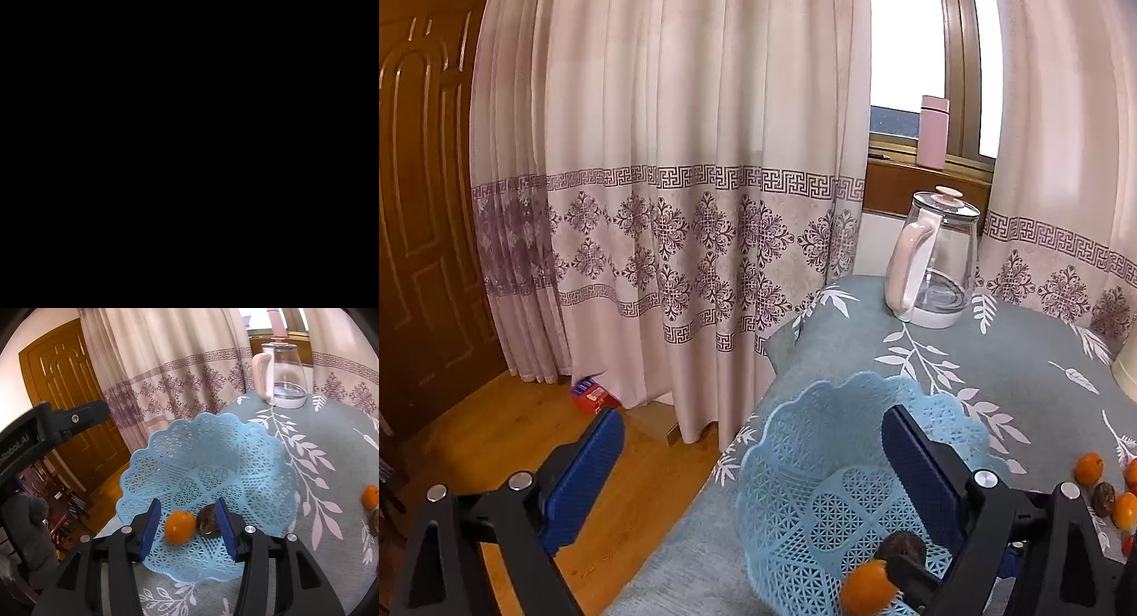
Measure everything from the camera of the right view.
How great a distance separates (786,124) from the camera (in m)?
0.601

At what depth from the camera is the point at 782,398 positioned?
0.338 m

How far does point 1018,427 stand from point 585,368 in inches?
52.78

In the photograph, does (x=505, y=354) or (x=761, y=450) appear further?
(x=505, y=354)

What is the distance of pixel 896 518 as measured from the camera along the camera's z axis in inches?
8.61

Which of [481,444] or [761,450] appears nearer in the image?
[761,450]

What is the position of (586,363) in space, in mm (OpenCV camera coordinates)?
(-664, 209, 1180)

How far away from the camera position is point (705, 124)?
67.7 cm

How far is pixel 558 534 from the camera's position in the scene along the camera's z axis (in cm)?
5.9

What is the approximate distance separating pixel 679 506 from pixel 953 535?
1.034 metres

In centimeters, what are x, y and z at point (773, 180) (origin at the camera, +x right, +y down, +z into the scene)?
(3.3, -26.2, 66.6)

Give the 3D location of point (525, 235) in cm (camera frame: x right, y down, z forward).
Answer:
(-86.0, -27.6, 102.5)

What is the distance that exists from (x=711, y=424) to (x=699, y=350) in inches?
16.06

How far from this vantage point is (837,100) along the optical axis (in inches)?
22.13

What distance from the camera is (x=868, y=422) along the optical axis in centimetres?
27.7

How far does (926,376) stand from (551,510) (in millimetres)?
409

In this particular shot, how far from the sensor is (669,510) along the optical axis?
34.53 inches

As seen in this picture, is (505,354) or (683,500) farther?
(505,354)

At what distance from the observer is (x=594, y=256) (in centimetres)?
102.2

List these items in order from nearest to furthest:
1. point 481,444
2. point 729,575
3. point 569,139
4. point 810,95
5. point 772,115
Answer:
1. point 729,575
2. point 810,95
3. point 772,115
4. point 569,139
5. point 481,444

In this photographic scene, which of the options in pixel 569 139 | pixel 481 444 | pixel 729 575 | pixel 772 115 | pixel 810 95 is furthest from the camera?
pixel 481 444

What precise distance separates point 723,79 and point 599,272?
737 millimetres

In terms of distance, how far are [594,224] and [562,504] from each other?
1072 millimetres
